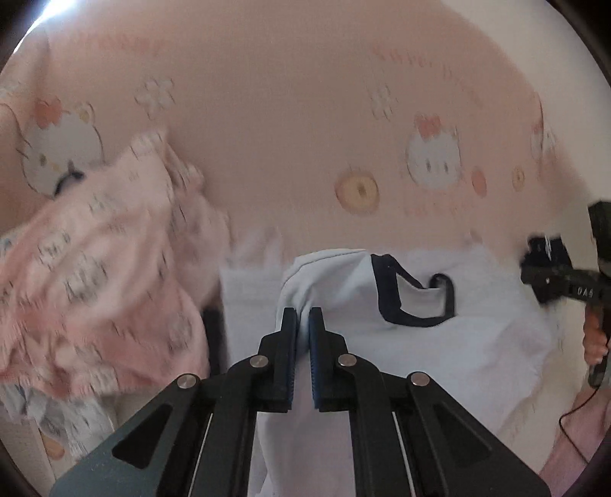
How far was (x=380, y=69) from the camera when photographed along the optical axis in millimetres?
273

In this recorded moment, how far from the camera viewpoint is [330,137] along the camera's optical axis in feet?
1.008

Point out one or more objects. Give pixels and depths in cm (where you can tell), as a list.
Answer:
- white shirt (439, 344): 15.8 cm
- pink cartoon-print bedsheet (286, 114): 27.9 cm
- crumpled pink printed garment (96, 287)

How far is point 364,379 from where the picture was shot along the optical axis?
69 millimetres

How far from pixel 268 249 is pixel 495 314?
25.8cm

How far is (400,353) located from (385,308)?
0.037m

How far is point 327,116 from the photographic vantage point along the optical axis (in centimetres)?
29.4

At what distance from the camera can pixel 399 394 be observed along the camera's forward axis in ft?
0.217

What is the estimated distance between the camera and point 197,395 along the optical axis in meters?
0.063

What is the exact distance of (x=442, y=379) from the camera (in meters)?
0.138

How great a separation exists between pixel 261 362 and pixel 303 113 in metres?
0.311

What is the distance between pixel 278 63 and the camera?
0.237 m

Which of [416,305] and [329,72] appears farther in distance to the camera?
[329,72]

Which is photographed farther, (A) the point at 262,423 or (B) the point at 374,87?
(B) the point at 374,87

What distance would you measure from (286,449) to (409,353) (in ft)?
0.360

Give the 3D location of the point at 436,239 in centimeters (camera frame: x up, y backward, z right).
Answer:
(2.1, -31.1, 19.9)

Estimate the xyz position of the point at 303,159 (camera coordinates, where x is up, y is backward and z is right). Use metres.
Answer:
(0.128, -0.305, 0.000)

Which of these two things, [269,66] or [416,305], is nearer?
[416,305]
